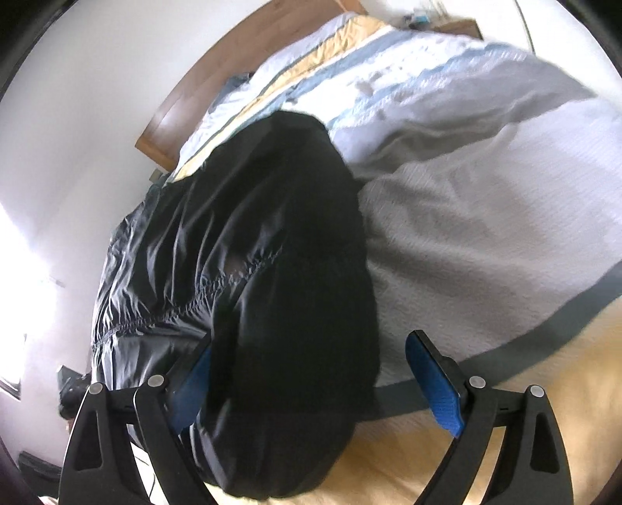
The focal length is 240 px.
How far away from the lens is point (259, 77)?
2.995 ft

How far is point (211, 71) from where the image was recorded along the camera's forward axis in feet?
3.312

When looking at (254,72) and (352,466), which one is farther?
(254,72)

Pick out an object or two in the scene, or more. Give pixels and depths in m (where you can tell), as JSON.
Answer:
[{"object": "quilted cover", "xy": [486, 214], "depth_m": 0.129}, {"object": "wooden headboard", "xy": [233, 51]}]

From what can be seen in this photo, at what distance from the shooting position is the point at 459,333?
11.2 cm

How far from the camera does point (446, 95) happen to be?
0.205 metres

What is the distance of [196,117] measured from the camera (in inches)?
49.23

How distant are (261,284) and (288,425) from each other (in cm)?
6.5

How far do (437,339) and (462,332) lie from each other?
1.5cm

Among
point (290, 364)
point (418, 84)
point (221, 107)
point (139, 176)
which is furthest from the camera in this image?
point (139, 176)

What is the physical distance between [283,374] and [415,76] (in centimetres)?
43.4

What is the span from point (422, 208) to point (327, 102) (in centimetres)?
37.9

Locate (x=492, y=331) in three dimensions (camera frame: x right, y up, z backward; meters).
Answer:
(0.095, -0.035, -0.100)

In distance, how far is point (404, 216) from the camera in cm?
16.6

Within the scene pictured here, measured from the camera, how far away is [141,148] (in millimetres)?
1335

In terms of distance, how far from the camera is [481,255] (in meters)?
0.121

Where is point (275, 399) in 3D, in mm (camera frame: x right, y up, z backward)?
(-17, -57, -89)

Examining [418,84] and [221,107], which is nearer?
[418,84]
